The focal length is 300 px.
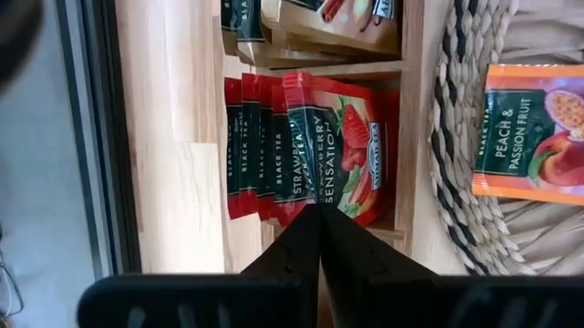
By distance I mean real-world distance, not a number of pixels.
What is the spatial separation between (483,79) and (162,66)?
0.218 meters

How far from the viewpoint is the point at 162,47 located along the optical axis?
228 millimetres

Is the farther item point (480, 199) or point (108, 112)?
point (108, 112)

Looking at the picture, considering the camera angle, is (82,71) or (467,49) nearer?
(467,49)

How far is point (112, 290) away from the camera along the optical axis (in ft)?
0.113

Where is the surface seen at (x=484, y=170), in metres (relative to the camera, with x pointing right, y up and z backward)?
(0.100, -0.002, -0.154)

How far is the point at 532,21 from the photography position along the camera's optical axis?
138 millimetres

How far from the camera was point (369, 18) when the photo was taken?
0.421ft

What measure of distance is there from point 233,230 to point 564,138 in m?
0.208

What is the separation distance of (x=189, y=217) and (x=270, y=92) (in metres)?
0.156

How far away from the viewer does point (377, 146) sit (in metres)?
0.141

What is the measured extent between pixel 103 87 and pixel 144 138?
5.1 cm

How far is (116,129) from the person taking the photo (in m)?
0.248

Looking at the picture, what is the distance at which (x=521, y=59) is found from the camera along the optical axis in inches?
5.61

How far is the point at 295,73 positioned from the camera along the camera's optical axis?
0.112 m

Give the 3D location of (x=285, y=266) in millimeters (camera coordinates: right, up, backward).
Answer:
(-2, -21, -62)

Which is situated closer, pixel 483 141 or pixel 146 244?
pixel 483 141

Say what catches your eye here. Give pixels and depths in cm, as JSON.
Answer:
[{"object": "red tea sachet", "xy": [339, 145], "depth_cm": 12.4}]
